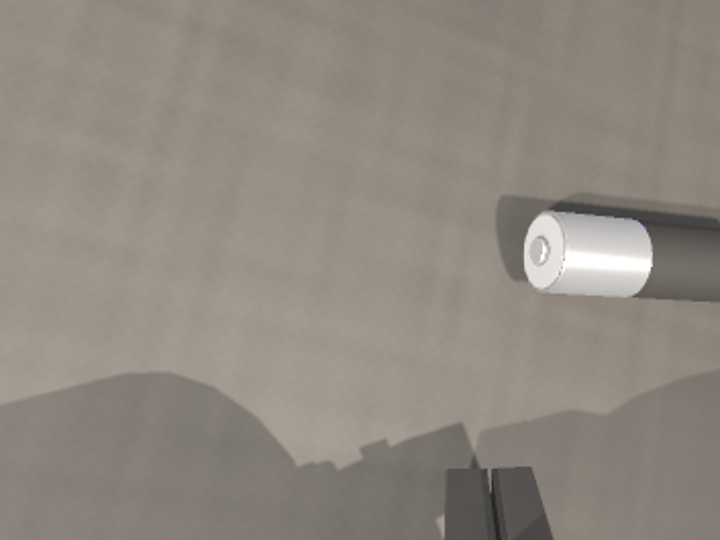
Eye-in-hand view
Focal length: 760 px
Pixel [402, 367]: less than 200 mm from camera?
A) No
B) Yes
B) Yes
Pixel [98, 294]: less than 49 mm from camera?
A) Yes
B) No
B) No
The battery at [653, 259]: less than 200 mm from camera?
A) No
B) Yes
B) Yes
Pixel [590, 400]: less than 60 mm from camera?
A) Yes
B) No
B) No
